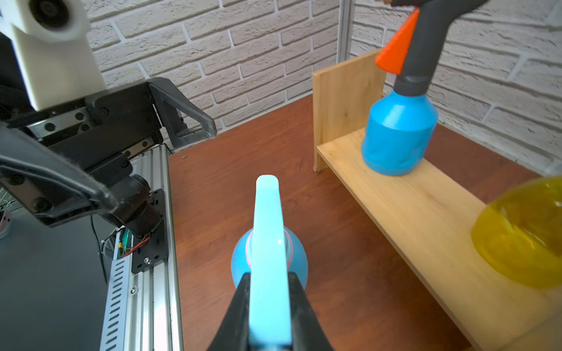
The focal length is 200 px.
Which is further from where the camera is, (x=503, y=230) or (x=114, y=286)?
(x=114, y=286)

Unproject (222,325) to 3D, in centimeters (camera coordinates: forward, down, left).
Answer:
(6.4, 4.6, 1.6)

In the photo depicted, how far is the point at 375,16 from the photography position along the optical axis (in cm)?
60.4

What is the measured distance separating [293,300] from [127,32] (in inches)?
26.18

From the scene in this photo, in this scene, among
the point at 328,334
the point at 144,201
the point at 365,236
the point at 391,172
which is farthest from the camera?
the point at 144,201

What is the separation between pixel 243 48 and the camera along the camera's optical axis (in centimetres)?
61.8

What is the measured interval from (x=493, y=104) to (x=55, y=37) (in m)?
0.708

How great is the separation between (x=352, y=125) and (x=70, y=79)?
1.416ft

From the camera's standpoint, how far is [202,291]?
0.355 metres

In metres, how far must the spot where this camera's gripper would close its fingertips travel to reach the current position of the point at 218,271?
0.319

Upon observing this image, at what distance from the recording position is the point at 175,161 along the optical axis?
2.029ft

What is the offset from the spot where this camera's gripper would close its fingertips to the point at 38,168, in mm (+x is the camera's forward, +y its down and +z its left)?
(13, -53, 128)

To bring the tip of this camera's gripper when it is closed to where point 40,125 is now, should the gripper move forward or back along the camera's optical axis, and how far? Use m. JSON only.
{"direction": "forward", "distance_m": 0.039}

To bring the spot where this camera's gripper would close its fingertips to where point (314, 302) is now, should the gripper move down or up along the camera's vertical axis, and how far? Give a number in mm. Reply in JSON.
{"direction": "down", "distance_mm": 143}

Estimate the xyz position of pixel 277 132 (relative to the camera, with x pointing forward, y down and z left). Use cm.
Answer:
(62.0, -11.9, -2.1)

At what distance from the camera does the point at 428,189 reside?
327 mm

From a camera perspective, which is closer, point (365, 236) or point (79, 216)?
point (79, 216)

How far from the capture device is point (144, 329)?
0.331 m

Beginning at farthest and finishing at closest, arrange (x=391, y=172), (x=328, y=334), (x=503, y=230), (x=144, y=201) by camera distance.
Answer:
(x=144, y=201) > (x=391, y=172) > (x=328, y=334) > (x=503, y=230)

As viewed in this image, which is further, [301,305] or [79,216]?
[79,216]

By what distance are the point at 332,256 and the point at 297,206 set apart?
119mm

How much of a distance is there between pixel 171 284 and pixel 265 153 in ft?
1.178

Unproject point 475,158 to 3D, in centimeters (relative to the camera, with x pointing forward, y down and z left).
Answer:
(43.5, -2.8, -45.2)

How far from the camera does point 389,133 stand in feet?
0.991

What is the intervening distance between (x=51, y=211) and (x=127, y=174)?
0.180 feet

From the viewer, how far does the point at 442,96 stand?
1.722 feet

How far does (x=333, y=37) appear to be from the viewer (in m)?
0.719
